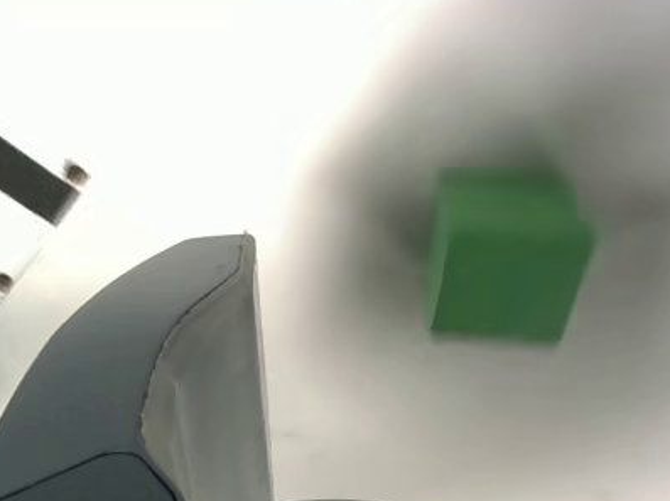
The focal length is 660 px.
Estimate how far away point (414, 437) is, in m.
0.291
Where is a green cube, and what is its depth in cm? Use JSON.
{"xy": [513, 242], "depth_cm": 18.5}
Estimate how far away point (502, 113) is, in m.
0.201
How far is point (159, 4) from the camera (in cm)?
19.6
